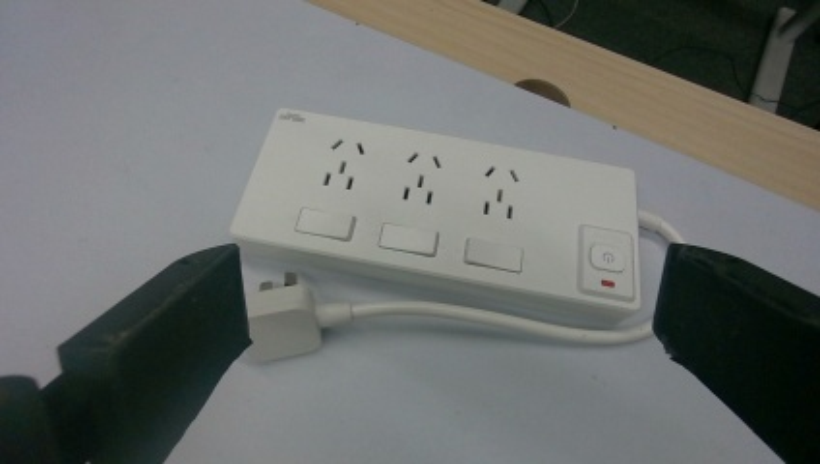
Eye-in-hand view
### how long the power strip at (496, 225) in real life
0.209 m

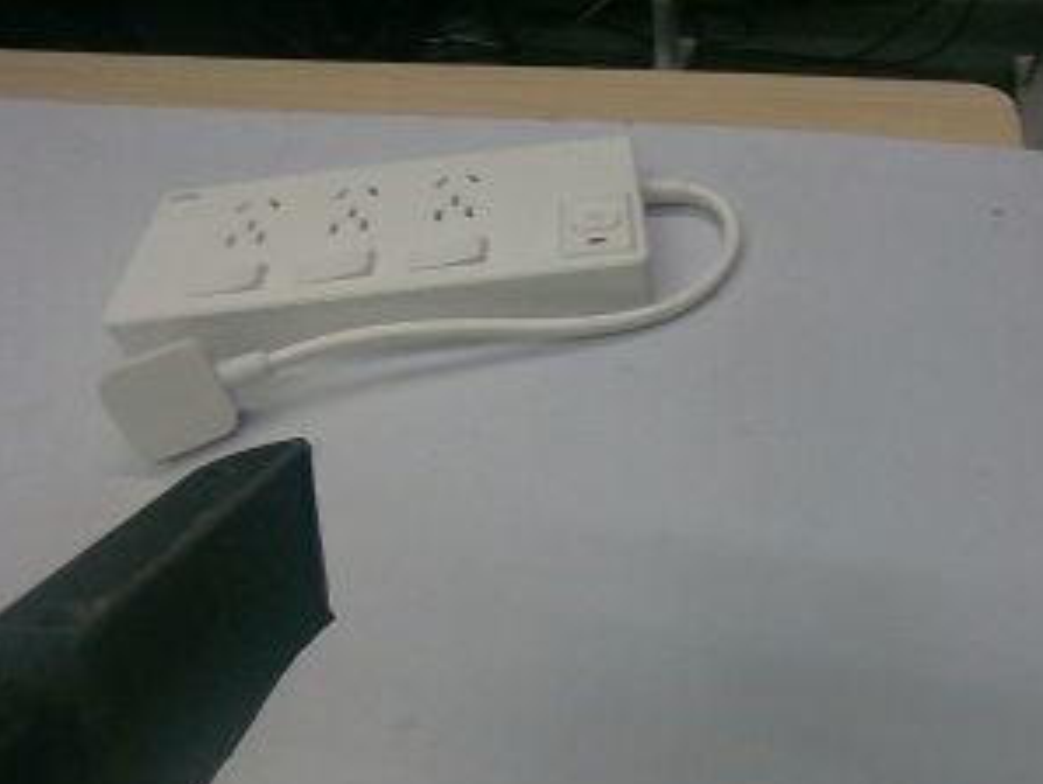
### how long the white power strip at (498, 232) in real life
0.210 m

